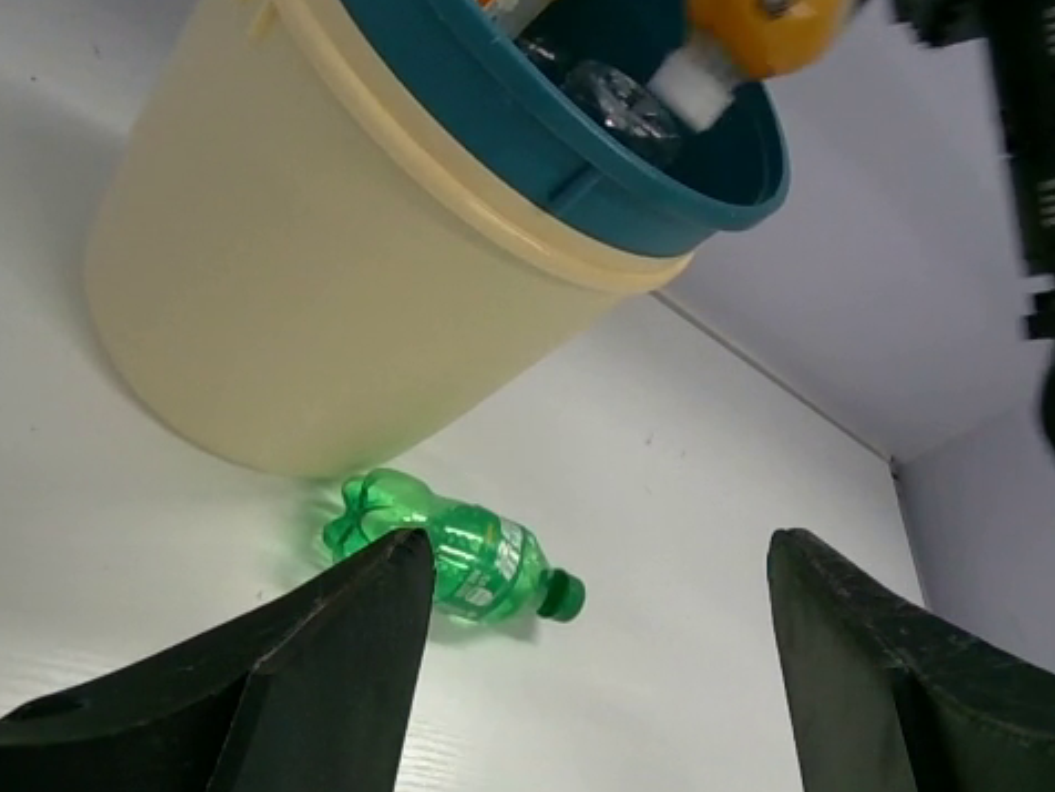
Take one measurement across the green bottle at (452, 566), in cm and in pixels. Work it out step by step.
Physical size ≈ 5.5 cm
Opposite edges: (436, 602), (480, 508)
Apparent size = sqrt((480 - 436)^2 + (602 - 508)^2) = 104 px
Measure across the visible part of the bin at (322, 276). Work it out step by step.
Physical size ≈ 19.5 cm
Opposite edges: (152, 98), (587, 324)
Apparent size = sqrt((587 - 152)^2 + (324 - 98)^2) = 490 px
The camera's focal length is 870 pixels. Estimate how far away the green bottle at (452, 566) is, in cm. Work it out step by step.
Depth = focal length * physical size / apparent size = 870 * 5.5 / 104 = 46.0 cm
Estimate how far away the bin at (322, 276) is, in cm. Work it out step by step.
Depth = focal length * physical size / apparent size = 870 * 19.5 / 490 = 34.6 cm
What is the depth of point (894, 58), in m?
0.709
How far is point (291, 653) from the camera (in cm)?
9.1
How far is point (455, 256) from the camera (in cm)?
31.2
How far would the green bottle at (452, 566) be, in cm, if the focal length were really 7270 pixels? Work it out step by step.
Depth = focal length * physical size / apparent size = 7270 * 5.5 / 104 = 384.5 cm
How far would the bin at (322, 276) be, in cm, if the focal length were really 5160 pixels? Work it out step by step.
Depth = focal length * physical size / apparent size = 5160 * 19.5 / 490 = 205.3 cm
